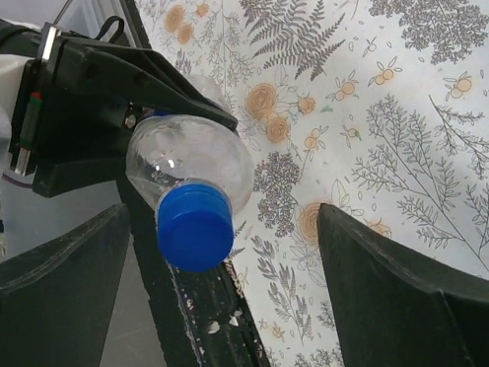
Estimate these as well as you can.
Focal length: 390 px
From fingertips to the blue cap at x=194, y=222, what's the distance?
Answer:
Approx. 0.012m
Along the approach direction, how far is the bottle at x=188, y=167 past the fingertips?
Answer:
Approx. 0.031m
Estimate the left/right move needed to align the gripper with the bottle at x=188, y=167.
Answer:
0.016m left
